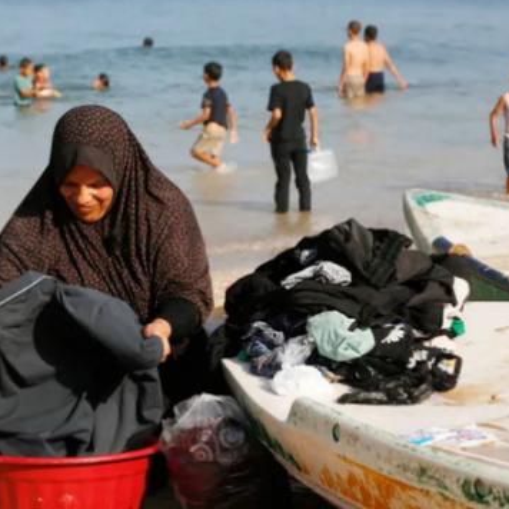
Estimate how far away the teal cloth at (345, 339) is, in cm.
482.0
